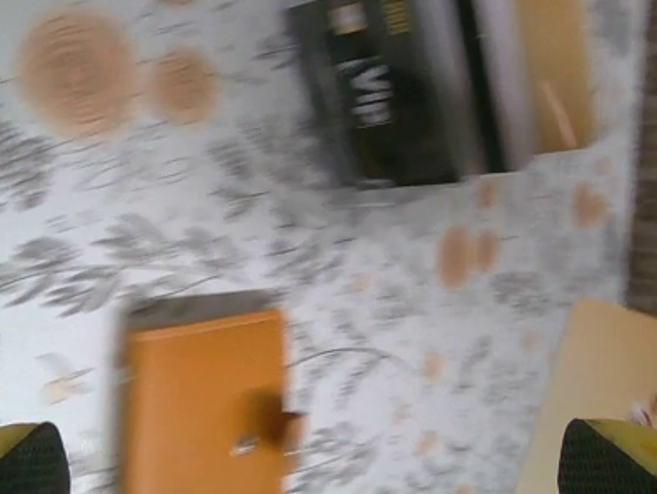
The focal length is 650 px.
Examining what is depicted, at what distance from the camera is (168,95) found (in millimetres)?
234

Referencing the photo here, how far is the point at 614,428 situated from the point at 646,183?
716 millimetres

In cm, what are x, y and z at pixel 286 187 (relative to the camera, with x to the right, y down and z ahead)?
(-1.9, -2.7, 28.7)

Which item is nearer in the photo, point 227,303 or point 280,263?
point 227,303

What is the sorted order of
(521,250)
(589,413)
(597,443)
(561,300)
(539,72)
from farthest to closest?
1. (561,300)
2. (521,250)
3. (539,72)
4. (589,413)
5. (597,443)

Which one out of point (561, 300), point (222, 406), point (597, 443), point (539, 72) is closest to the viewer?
point (597, 443)

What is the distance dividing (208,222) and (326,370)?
105 mm

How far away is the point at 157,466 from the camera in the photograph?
0.230 metres

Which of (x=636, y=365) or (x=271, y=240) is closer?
(x=636, y=365)

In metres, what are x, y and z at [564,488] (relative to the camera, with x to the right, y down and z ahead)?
(0.034, 0.035, 0.096)

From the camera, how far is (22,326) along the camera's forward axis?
0.201 m

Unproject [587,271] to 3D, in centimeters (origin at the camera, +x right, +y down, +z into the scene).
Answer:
(23.0, 2.2, 58.7)

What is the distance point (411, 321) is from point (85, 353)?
0.662ft

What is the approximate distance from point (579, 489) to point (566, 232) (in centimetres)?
48.1

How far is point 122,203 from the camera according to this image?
22.4 cm

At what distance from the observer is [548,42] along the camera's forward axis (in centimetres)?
27.4

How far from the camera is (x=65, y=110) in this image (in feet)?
0.671

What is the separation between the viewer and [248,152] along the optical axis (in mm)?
267

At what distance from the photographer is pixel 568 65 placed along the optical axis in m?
0.277

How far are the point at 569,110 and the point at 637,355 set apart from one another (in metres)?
0.152

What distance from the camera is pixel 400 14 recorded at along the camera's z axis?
0.256 m

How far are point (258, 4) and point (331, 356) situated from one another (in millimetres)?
168

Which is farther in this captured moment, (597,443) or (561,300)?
(561,300)
